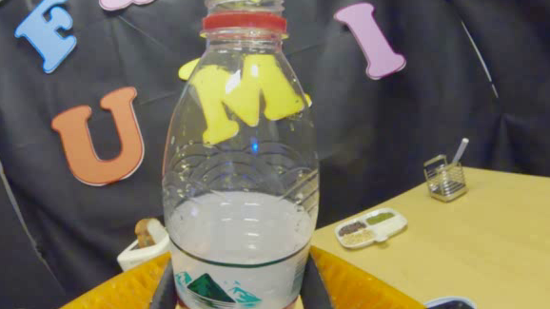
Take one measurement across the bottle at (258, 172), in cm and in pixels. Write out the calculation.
Actual size: about 5.8 cm
Opposite edges: (163, 172), (318, 172)
Size in pixels = 318 - 163 = 155 px
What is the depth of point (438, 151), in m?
0.89
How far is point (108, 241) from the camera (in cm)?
86.5
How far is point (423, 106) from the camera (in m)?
0.90
